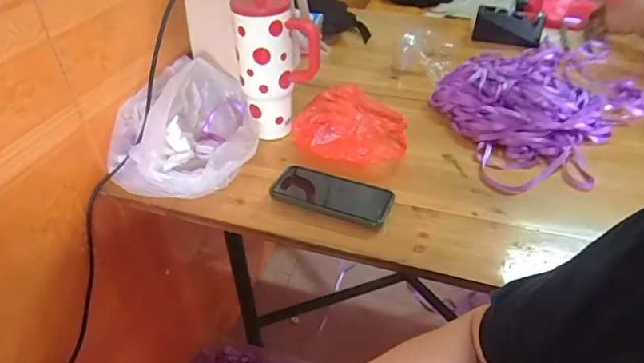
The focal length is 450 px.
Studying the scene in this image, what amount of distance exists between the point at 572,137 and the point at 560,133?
0.021m

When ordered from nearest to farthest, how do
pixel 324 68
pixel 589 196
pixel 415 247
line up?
pixel 415 247, pixel 589 196, pixel 324 68

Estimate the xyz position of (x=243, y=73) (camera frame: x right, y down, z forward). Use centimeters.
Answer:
(-11.9, -16.2, 67.9)

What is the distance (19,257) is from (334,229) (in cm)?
39.8

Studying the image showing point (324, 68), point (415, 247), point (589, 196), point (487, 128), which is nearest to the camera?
point (415, 247)

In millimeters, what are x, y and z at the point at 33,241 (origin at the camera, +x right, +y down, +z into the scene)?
(-372, 78, 583)

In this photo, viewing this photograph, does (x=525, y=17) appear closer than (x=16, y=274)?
No

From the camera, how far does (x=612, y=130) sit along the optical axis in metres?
0.745

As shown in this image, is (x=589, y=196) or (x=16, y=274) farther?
(x=589, y=196)

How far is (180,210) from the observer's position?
627mm

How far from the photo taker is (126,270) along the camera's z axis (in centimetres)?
81.0

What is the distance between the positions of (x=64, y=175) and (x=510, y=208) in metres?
0.611

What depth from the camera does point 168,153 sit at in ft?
2.135

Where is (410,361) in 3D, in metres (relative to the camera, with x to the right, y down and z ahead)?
(0.076, 0.154, 0.384)

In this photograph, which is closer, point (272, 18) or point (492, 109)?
point (272, 18)

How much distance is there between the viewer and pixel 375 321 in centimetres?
136.9

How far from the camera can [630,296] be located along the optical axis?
0.252 metres

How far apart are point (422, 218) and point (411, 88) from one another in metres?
0.366

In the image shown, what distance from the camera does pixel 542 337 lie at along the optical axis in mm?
313

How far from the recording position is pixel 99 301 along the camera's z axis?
0.752 m

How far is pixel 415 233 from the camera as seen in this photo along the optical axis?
582mm

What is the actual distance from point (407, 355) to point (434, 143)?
416 millimetres

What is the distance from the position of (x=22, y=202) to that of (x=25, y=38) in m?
0.197
